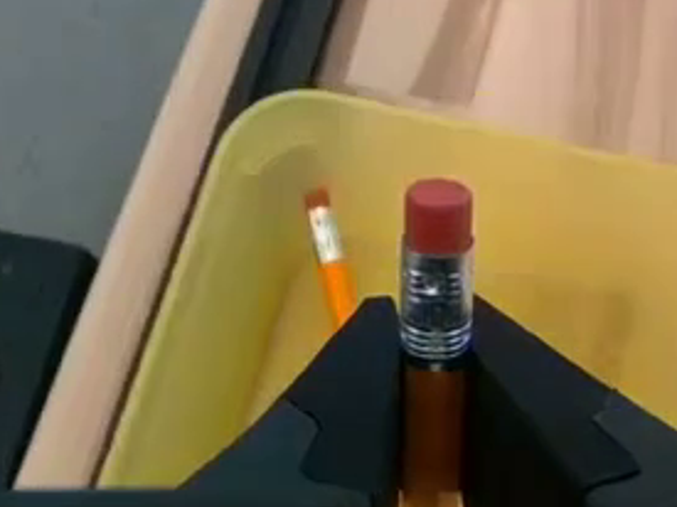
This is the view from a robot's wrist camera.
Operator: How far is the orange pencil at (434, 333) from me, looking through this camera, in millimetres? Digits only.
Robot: 88
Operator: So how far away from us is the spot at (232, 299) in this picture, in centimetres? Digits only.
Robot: 19.1
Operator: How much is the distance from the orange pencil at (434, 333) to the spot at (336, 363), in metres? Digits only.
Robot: 0.012
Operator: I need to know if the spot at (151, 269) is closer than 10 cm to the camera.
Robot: no
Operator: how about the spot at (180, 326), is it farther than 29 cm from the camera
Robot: no
